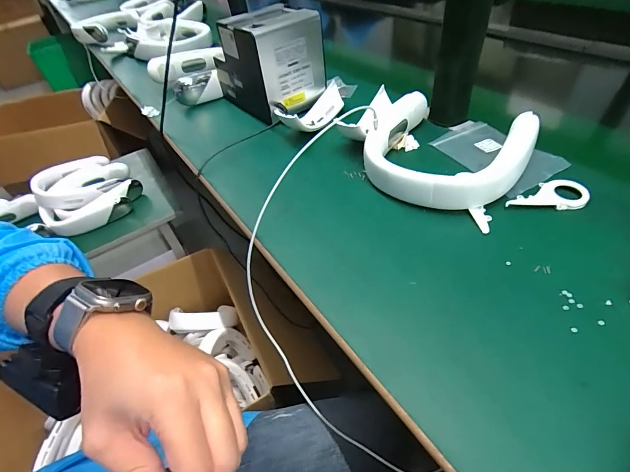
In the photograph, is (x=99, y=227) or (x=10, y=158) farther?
(x=10, y=158)

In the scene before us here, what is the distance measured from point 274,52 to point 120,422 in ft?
1.679

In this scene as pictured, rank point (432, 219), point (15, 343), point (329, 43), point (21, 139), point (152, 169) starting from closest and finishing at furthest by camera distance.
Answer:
point (15, 343), point (432, 219), point (152, 169), point (21, 139), point (329, 43)

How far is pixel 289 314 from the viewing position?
803 mm

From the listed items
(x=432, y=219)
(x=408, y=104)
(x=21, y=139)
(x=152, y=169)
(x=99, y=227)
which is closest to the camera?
(x=432, y=219)

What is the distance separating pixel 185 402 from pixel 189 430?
0.048ft

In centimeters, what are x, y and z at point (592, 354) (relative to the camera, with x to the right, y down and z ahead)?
(22.2, 9.5, 27.0)

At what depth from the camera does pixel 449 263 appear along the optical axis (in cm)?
37.6

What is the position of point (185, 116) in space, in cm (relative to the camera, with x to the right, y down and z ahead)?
(-25.1, -23.2, 65.4)

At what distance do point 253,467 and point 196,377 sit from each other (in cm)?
24.4

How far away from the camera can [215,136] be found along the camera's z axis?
591mm

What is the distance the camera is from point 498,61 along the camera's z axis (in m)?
1.542

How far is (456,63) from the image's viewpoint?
450 mm

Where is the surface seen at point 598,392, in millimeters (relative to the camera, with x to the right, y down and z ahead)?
(210, 116, 249)

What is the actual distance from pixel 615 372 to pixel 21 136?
2.051 metres

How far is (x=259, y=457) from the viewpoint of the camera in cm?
38.5

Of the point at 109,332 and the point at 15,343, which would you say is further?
the point at 15,343

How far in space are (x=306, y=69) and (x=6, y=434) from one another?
1.036m

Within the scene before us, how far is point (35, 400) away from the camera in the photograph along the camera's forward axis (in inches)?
10.09

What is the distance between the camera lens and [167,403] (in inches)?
7.25

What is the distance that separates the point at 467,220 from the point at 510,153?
0.088 metres

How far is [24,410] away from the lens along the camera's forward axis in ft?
2.669

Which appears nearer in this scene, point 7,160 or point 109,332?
point 109,332
